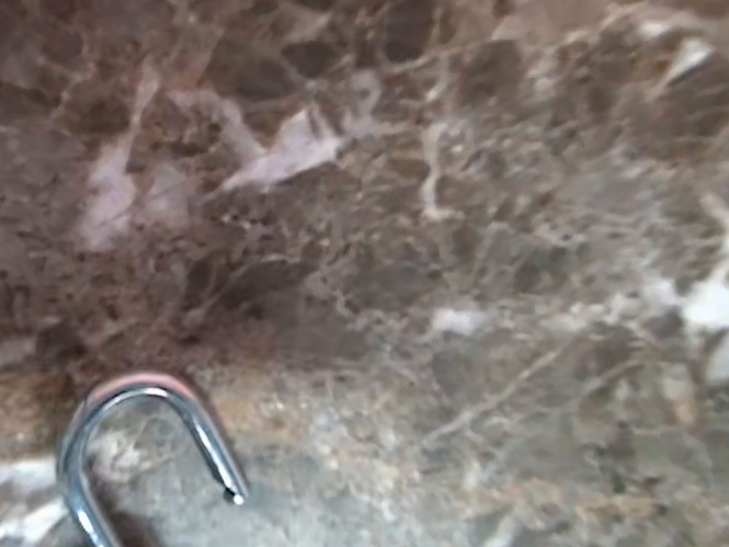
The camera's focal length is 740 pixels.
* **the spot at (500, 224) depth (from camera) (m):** 0.137
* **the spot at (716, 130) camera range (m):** 0.151
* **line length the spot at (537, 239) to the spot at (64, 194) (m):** 0.082
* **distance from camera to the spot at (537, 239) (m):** 0.141
